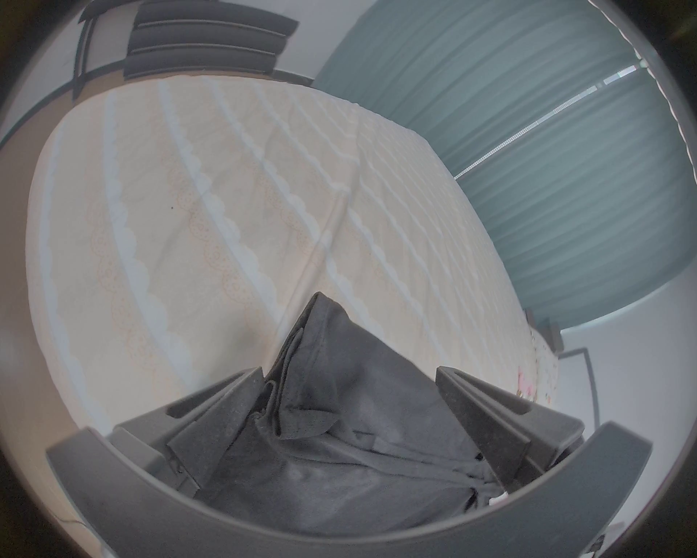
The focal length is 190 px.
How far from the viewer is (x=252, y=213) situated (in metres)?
0.152

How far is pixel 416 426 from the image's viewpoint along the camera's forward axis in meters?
0.160

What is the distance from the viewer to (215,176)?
14.0 centimetres

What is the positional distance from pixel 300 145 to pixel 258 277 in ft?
0.698

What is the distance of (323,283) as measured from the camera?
6.80 inches

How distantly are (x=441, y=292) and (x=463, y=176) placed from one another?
138.7 cm

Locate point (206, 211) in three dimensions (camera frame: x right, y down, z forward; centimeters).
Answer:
(-11.5, -5.5, 12.7)

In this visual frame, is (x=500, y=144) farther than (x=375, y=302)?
Yes

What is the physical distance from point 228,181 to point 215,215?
4.3 centimetres

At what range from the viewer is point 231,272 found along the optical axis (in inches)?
4.98

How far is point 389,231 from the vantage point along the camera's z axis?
272 millimetres

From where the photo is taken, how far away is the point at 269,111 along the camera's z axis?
0.220 meters

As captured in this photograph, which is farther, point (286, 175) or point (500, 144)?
point (500, 144)

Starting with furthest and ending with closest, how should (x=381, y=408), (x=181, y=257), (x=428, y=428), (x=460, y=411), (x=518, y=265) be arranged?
(x=518, y=265)
(x=428, y=428)
(x=381, y=408)
(x=181, y=257)
(x=460, y=411)

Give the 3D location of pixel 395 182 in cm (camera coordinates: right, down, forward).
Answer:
(10.2, -20.3, 36.3)

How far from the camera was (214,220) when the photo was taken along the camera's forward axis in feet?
0.426

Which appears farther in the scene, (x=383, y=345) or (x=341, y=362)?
(x=383, y=345)

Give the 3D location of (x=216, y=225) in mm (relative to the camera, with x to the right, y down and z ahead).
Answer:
(-105, -43, 130)

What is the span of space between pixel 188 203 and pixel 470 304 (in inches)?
19.59

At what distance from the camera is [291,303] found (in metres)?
0.147

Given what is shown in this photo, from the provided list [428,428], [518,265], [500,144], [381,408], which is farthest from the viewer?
[518,265]

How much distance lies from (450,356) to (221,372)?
0.983 ft
